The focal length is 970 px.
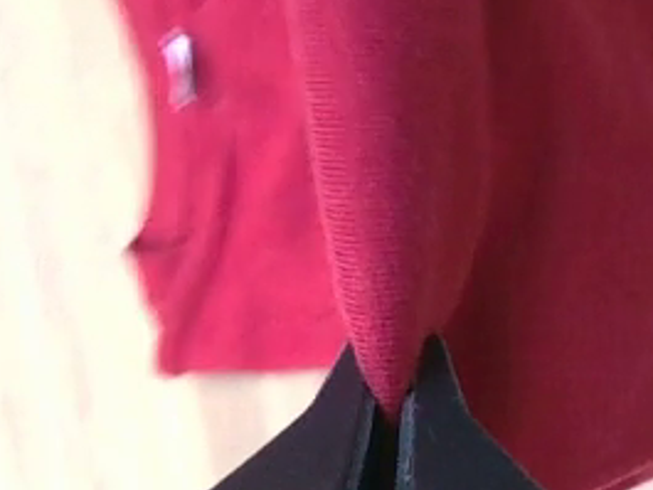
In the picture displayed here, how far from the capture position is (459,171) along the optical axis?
0.12 metres

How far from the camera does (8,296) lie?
20.20 inches

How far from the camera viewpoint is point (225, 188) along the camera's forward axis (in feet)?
1.24

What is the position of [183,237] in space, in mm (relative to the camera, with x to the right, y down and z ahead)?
(-57, -3, 400)

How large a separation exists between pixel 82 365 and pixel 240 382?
0.364 ft

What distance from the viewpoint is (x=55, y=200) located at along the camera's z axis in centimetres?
47.2

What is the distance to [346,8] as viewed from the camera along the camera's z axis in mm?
114

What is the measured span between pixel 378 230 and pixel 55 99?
1.231 feet

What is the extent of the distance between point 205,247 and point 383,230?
0.28m

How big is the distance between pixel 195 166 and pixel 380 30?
0.922 ft

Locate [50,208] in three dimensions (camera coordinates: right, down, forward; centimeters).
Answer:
(-13.0, -1.8, 47.6)

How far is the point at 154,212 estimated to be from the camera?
1.354ft

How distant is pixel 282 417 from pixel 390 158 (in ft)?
0.94

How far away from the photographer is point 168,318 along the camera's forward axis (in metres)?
0.41

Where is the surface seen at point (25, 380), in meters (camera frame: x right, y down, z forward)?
(-0.152, 0.069, 0.513)

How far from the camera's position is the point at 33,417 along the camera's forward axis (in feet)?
1.68

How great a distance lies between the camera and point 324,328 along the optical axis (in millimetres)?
359

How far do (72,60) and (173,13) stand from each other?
87 millimetres
